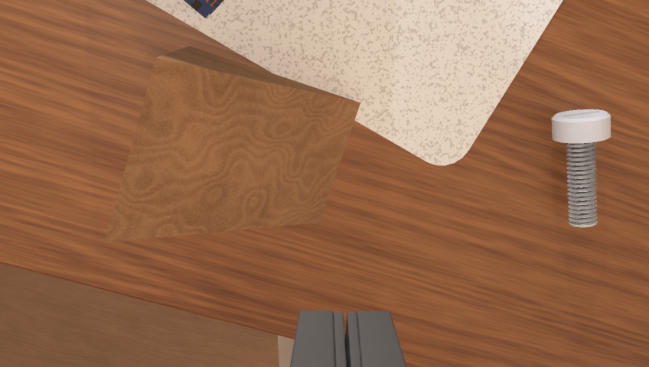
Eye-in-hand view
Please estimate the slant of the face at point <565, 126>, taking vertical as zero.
About 34°
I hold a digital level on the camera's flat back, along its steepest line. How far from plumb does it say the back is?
About 75°
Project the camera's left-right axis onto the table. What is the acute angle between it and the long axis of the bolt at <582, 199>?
About 83°
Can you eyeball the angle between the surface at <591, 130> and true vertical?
About 86°
